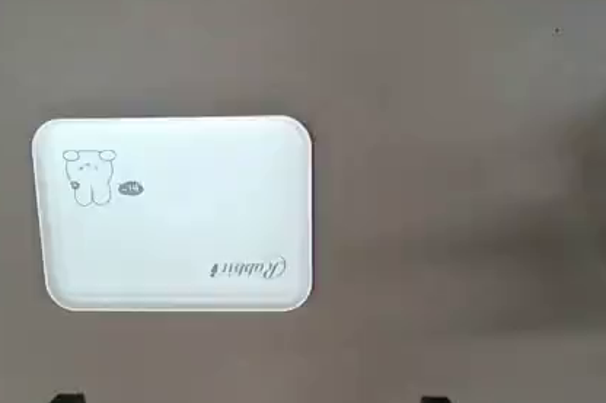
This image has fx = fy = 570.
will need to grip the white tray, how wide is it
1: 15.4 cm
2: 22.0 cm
2

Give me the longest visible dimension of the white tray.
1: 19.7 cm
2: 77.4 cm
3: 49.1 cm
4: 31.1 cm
4

